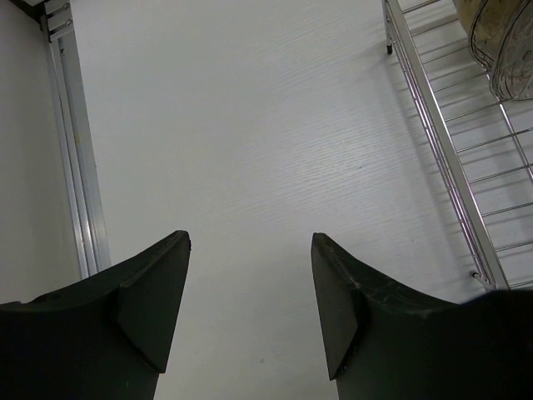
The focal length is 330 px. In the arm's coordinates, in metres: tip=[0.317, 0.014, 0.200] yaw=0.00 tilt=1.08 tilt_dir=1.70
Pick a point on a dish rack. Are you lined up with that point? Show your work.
Dish rack: pixel (480, 142)
Where the gripper would land if it went straight down: (298, 252)
Offset right in the image ≈ 0.174 m
Offset up in the image ≈ 0.102 m
Image right, in the arm's axes = (cos(yaw), sin(yaw)) = (cos(0.00), sin(0.00)) = (1.000, 0.000)
Image up, in the arm's axes = (-sin(yaw), cos(yaw)) = (0.000, 1.000)
Move = offset right × image right + offset up × image up = 0.174 × (1.000, 0.000) + 0.102 × (0.000, 1.000) = (0.174, 0.102) m
Goal = tip + move = (0.317, 0.014) + (0.174, 0.102) = (0.491, 0.116) m
Length of the move = √(0.174² + 0.102²) = 0.202 m
Lined up (within 0.02 m)? 0.202 ≥ 0.02, so no
